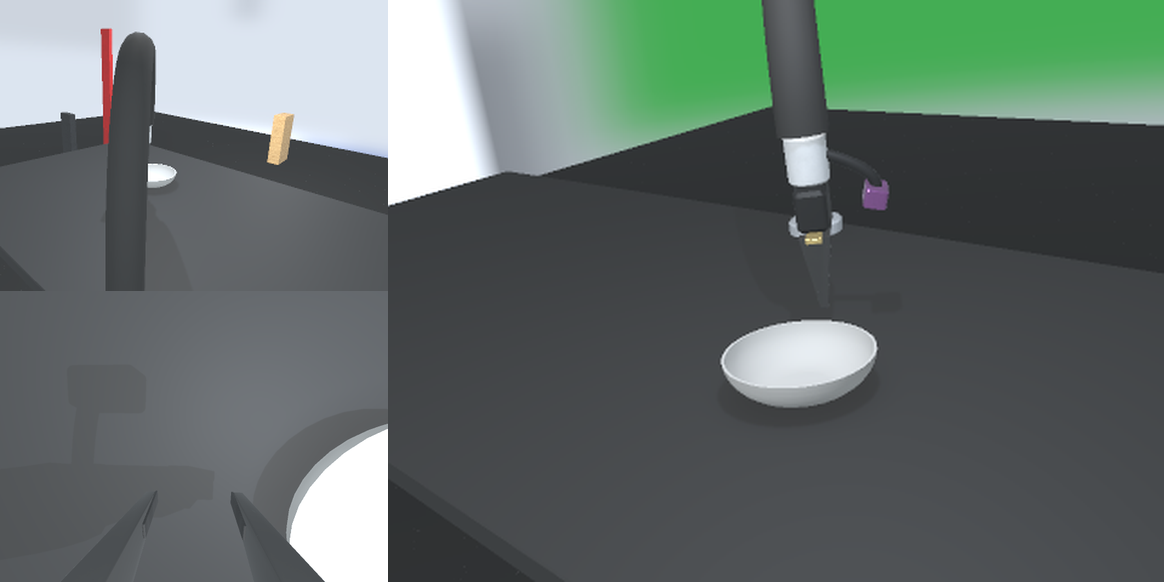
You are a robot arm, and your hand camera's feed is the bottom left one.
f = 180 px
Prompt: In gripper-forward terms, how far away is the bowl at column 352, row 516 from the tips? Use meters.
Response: ~0.034 m

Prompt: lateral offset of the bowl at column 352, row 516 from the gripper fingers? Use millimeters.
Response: right by 148 mm

